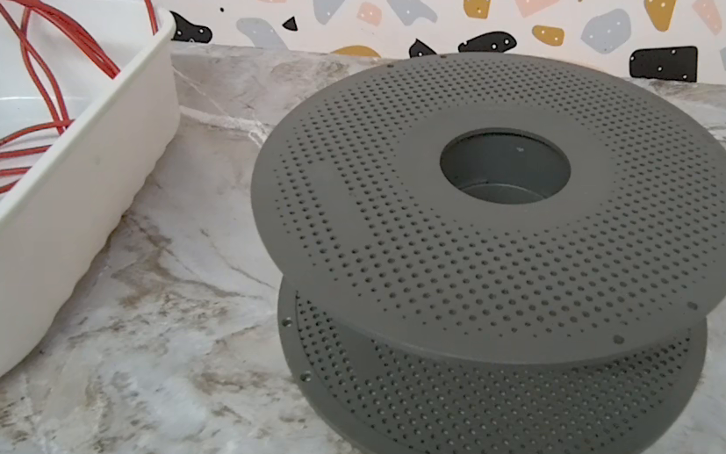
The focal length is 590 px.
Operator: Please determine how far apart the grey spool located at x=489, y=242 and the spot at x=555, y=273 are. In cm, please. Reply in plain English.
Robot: The straight-line distance between the grey spool located at x=489, y=242 and the spot at x=555, y=273 is 2.6 centimeters.
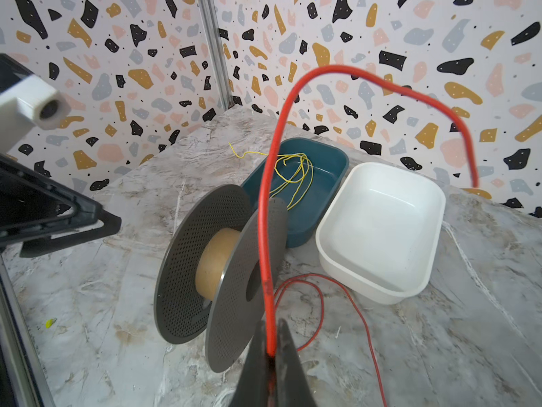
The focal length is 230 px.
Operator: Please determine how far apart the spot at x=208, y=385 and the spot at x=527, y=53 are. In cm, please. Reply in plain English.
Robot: The straight-line distance between the spot at x=208, y=385 and the spot at x=527, y=53 is 64.5 centimeters.
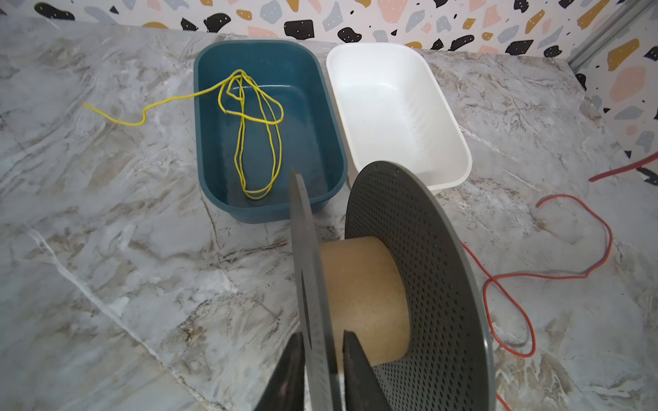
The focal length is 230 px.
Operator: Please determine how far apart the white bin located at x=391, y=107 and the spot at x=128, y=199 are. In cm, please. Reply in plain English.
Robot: The straight-line distance between the white bin located at x=391, y=107 and the spot at x=128, y=199 is 40.9 centimeters.
